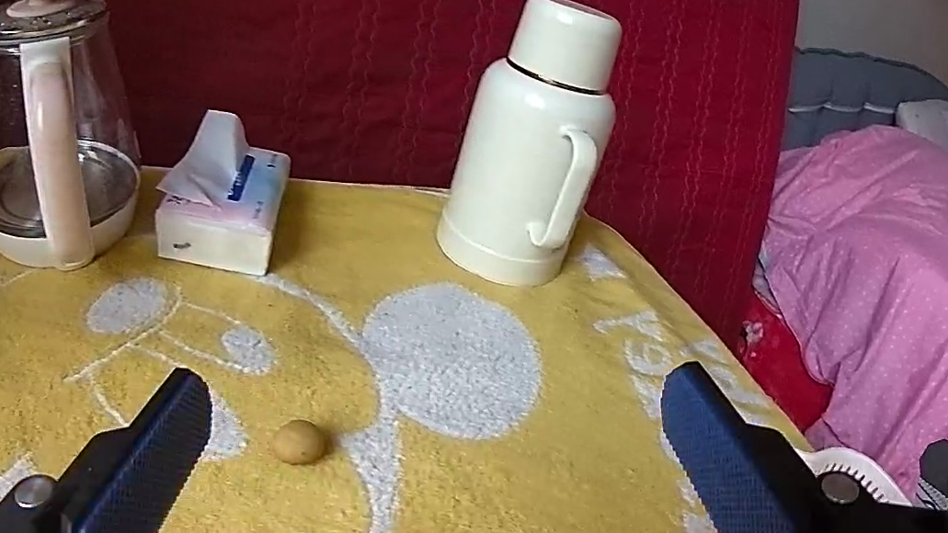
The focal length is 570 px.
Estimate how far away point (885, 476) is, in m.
0.253
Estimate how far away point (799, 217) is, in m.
1.259
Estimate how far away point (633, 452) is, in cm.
34.9
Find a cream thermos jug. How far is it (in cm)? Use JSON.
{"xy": [541, 119], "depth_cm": 43.8}
